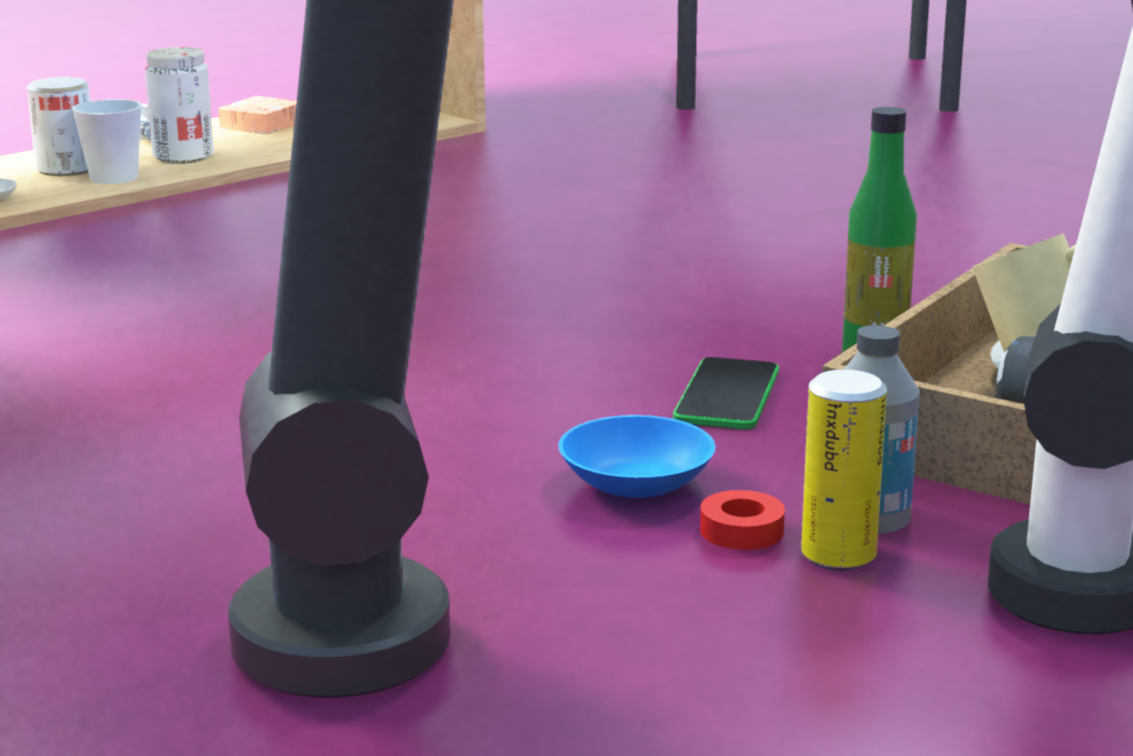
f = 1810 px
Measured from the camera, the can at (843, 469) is 1236 mm away.
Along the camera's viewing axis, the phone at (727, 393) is 1561 mm out.
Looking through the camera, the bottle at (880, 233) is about 1591 mm away.
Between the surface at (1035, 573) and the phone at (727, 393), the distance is 426 mm.
